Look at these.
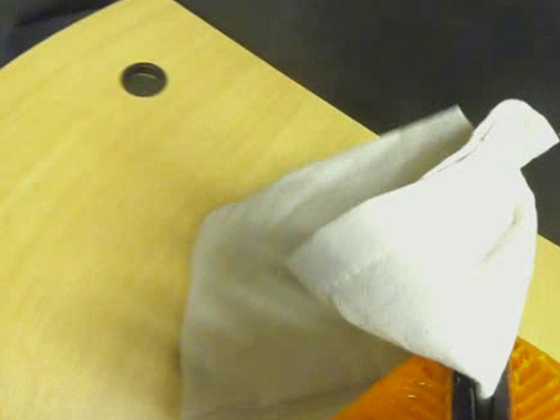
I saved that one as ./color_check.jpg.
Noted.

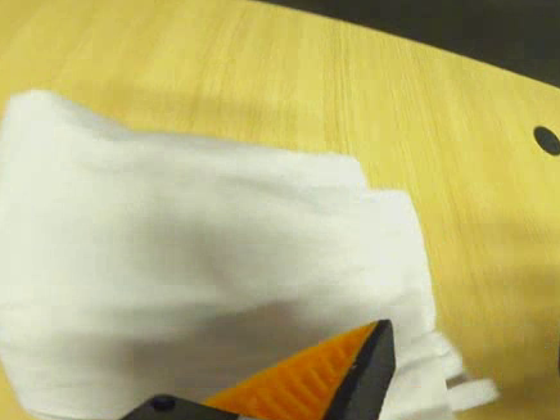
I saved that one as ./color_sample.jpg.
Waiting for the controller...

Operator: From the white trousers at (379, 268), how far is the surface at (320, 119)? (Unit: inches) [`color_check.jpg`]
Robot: That's roughly 16.2 inches.
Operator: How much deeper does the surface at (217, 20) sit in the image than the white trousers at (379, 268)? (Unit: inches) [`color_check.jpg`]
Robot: My estimate is 14.1 inches.
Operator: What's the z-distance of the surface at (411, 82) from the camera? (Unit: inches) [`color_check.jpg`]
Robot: Around 17.0 inches.
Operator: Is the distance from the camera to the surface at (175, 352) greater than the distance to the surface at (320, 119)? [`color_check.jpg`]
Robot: nope
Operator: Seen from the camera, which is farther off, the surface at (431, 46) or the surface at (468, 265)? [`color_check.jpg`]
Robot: The surface at (431, 46) is further.
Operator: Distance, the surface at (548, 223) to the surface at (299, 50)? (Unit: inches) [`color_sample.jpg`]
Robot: The distance is about 14.6 inches.
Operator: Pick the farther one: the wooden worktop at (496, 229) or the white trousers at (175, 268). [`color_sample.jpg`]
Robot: I'd go with the wooden worktop.
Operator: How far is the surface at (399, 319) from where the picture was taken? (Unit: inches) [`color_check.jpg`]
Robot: The camera is 5.4 inches from the surface at (399, 319).
